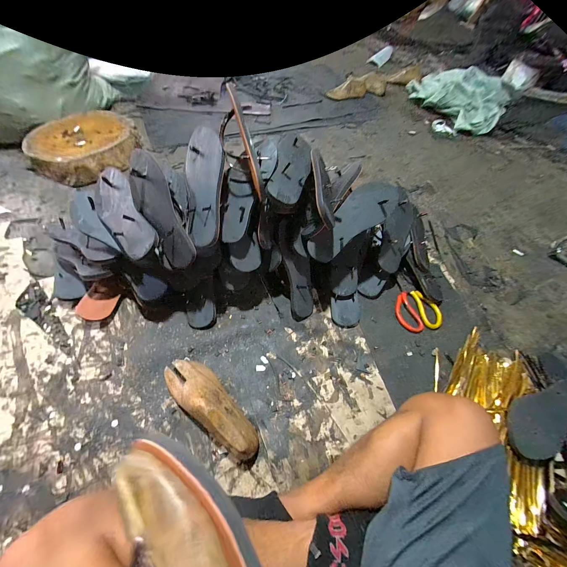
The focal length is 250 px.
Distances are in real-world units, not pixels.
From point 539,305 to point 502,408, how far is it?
0.362 metres

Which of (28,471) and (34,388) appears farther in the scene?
(34,388)

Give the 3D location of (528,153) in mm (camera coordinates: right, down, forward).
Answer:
(1234, -652, 1251)

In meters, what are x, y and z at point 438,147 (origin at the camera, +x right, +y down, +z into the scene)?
(0.754, -0.662, 1.211)

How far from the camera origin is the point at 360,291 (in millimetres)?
659

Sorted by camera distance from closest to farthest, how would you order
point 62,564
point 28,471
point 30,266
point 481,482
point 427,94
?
point 62,564 → point 481,482 → point 28,471 → point 30,266 → point 427,94

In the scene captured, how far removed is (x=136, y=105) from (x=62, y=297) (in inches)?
43.91

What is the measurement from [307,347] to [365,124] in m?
1.209

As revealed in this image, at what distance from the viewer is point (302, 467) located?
469mm

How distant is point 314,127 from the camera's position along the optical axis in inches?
47.17

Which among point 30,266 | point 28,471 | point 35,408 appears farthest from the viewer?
point 30,266

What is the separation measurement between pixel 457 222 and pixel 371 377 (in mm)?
643

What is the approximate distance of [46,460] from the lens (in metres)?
0.456

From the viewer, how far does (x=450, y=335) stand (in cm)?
63.0

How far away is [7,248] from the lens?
28.21 inches

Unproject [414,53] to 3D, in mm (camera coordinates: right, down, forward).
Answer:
(921, -1621, 1749)

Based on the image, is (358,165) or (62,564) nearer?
(62,564)

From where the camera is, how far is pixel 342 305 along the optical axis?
64.1cm

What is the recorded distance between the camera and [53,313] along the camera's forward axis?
615 millimetres

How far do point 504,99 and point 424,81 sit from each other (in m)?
0.424

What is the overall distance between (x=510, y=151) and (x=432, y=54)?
42.66 inches

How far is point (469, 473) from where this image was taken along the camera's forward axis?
33.4 centimetres

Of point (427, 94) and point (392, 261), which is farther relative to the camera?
point (427, 94)
